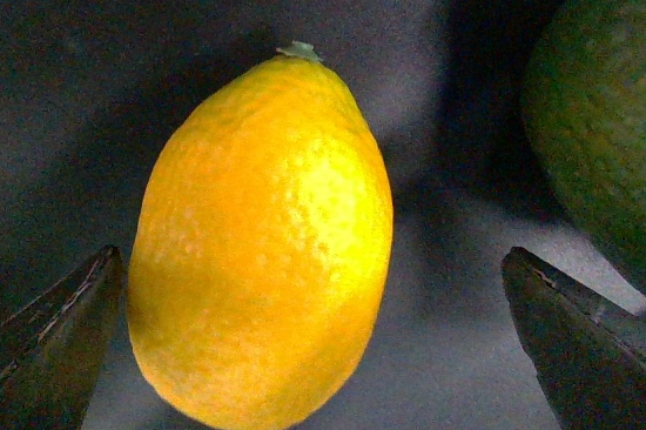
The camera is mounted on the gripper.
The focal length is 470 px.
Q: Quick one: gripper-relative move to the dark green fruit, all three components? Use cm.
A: Using the gripper's own axes, the move from the fingertips to the dark green fruit is 5.0 centimetres right, 3.3 centimetres up and 0.1 centimetres back.
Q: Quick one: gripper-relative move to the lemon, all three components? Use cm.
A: Using the gripper's own axes, the move from the fingertips to the lemon is 0.9 centimetres left, 1.7 centimetres up and 1.4 centimetres back.
